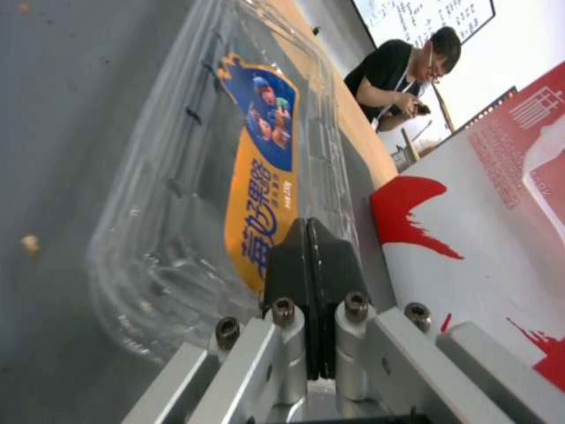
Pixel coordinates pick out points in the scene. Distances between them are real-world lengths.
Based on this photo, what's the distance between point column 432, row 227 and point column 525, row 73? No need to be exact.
approx 343 centimeters
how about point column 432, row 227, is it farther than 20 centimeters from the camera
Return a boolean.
true
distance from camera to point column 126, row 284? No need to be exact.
Depth: 12 centimeters.
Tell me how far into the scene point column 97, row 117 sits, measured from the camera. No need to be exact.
Looks like 12 centimeters.
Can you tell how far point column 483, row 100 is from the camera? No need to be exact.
The depth is 294 centimeters.
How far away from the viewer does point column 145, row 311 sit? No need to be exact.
I'd say 12 centimeters.
